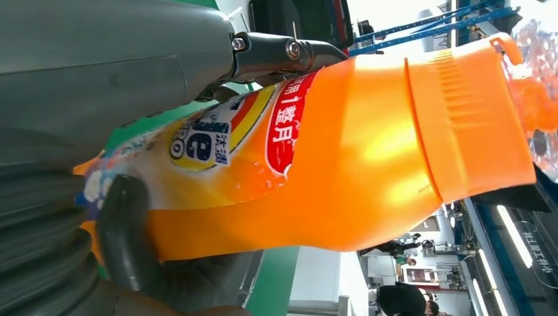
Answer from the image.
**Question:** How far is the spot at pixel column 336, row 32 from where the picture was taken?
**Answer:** 1.710 meters

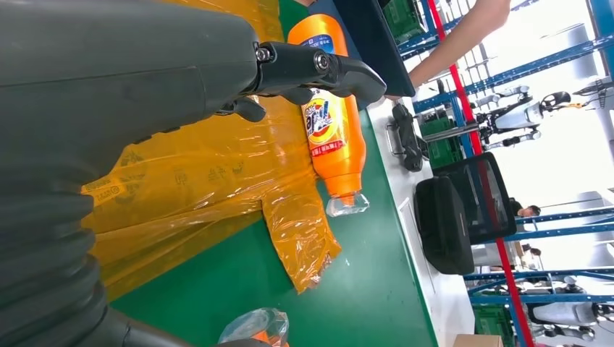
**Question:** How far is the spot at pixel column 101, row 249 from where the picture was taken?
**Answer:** 0.206 meters

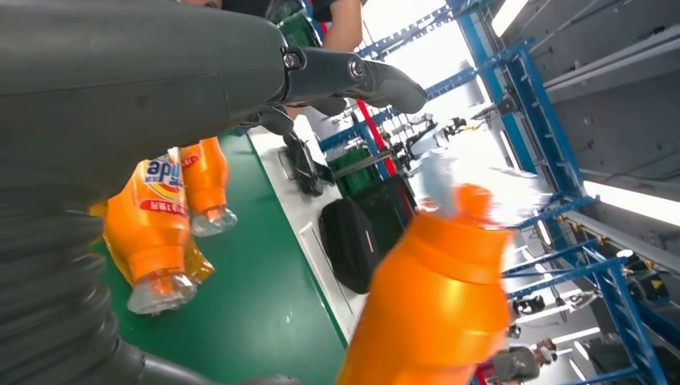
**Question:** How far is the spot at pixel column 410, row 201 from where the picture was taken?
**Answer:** 1.920 meters

